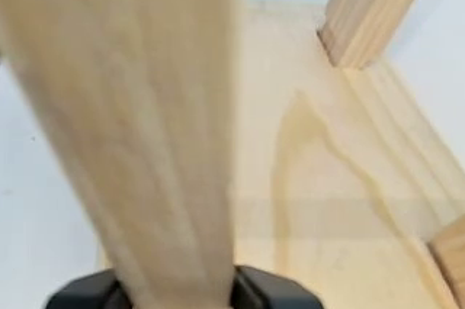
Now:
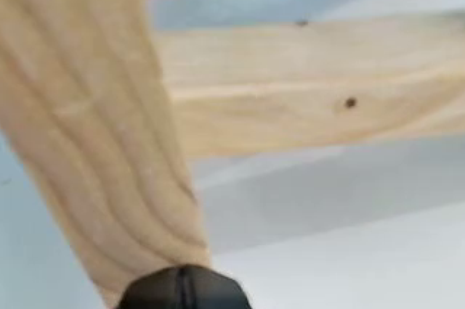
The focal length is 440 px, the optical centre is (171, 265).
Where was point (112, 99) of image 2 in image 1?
moved
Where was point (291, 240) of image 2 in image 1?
hidden
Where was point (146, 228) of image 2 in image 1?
moved
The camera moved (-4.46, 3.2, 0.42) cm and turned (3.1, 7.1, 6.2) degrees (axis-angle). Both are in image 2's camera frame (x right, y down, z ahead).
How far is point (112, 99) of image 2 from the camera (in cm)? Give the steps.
Same point in image 1: it moved, so can't triangulate
Estimated depth ≈ 8.2 cm
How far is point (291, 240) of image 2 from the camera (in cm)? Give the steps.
Same point in image 1: hidden, so can't triangulate
Estimated depth ≈ 18.9 cm
